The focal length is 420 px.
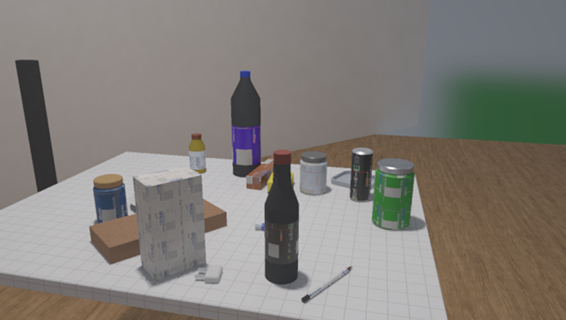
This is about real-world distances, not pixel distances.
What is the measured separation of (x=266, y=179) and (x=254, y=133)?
0.475ft

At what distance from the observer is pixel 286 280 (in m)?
0.733

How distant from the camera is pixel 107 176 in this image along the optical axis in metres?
0.952

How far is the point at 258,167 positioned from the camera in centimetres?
123.8

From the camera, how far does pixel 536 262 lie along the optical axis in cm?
249.4

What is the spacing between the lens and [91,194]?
113.1 cm

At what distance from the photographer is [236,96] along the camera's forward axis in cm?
121.0

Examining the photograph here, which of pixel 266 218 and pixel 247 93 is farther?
pixel 247 93

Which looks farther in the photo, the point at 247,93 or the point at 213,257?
the point at 247,93

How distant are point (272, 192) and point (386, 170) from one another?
31.7cm

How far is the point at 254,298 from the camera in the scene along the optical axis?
0.694 metres

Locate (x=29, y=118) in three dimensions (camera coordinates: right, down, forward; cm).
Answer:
(-114.7, -19.0, 190.7)

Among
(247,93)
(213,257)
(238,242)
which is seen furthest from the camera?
(247,93)

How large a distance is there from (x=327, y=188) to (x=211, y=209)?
0.371m

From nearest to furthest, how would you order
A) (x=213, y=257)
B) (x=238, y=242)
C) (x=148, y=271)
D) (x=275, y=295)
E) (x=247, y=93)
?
(x=275, y=295)
(x=148, y=271)
(x=213, y=257)
(x=238, y=242)
(x=247, y=93)

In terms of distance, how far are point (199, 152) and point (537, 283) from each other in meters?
2.030

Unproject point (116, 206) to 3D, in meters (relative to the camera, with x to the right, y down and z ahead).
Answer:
(-0.368, 0.104, 0.935)

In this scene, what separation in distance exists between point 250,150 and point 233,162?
0.072 metres

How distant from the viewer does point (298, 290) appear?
0.717 metres

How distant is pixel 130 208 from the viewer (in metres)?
1.045

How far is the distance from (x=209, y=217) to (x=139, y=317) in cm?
133.5

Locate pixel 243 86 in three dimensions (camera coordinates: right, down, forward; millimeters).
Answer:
(-112, -212, 1210)

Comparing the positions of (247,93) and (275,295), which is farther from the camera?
(247,93)
